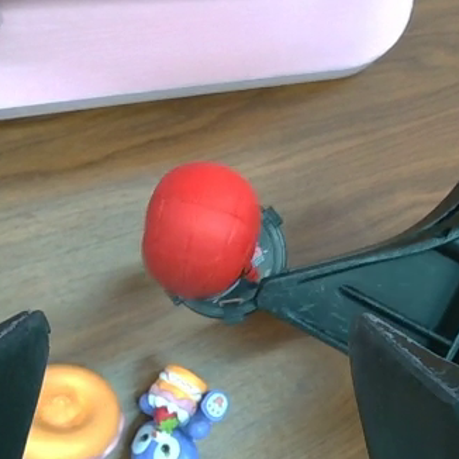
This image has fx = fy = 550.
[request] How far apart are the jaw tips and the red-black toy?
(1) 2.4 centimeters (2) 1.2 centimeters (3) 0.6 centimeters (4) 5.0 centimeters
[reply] (1) 2.4 centimeters
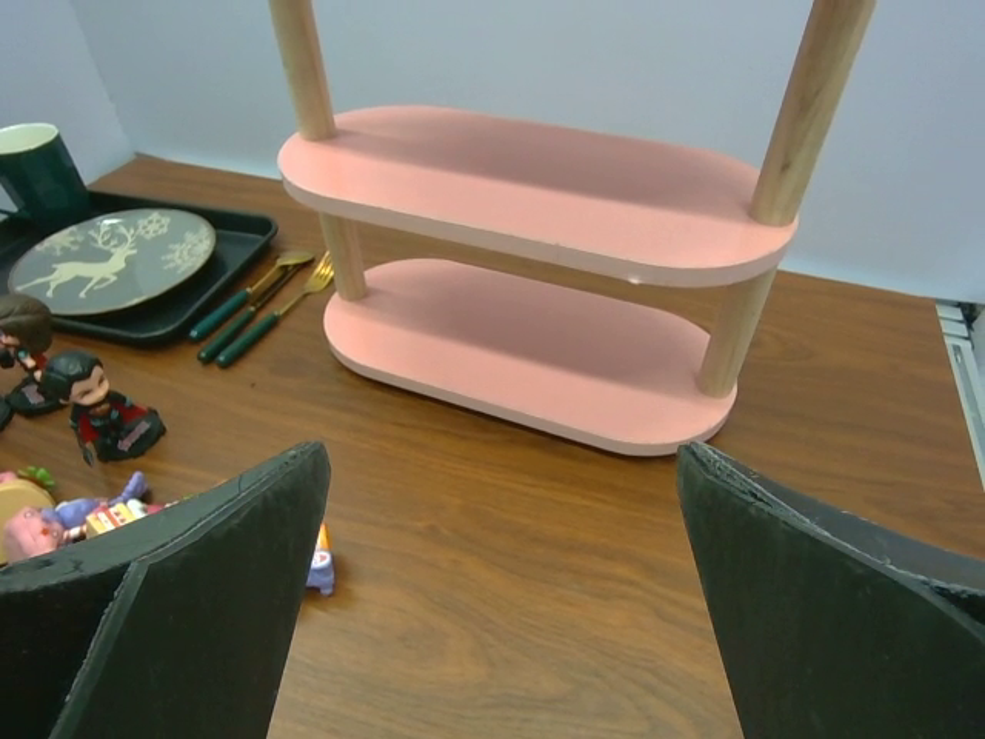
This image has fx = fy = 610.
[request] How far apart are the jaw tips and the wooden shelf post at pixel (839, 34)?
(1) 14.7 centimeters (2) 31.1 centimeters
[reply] (2) 31.1 centimeters
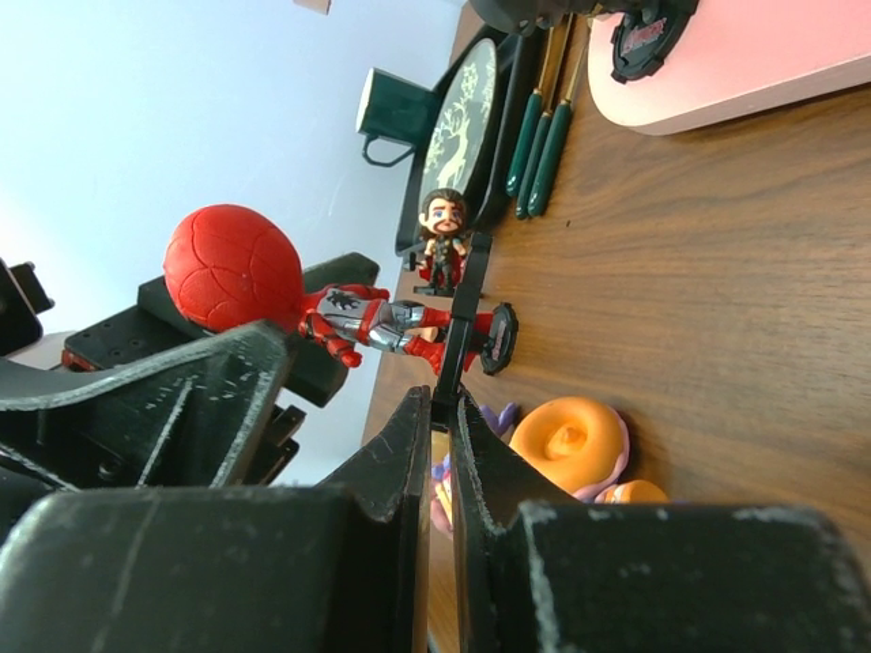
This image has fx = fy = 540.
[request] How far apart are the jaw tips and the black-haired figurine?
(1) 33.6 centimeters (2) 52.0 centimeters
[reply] (1) 33.6 centimeters
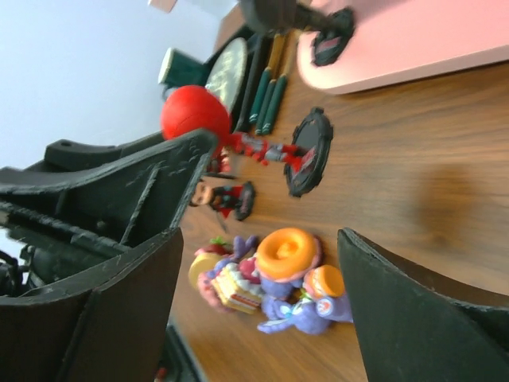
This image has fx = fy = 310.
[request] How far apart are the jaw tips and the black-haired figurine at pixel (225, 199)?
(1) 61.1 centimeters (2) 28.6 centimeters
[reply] (2) 28.6 centimeters
